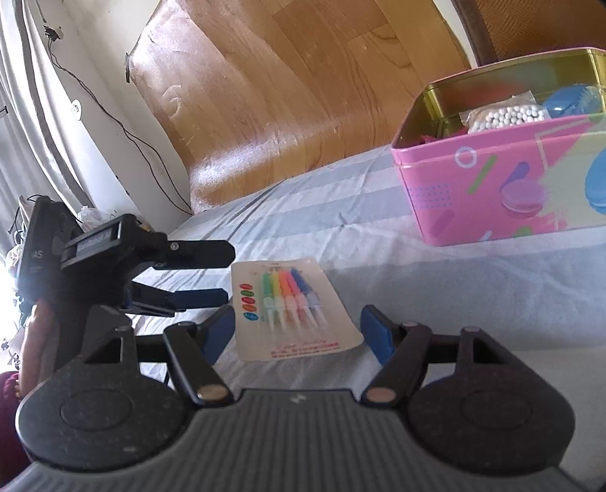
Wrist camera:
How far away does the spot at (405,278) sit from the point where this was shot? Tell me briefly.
The depth is 0.165 metres.
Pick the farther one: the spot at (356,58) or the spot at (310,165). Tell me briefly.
It would be the spot at (310,165).
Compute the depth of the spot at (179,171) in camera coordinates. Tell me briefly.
Around 0.781 metres.
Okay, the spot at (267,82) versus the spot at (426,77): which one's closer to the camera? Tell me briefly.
The spot at (426,77) is closer to the camera.
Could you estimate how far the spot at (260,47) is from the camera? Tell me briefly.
Roughly 0.436 metres.
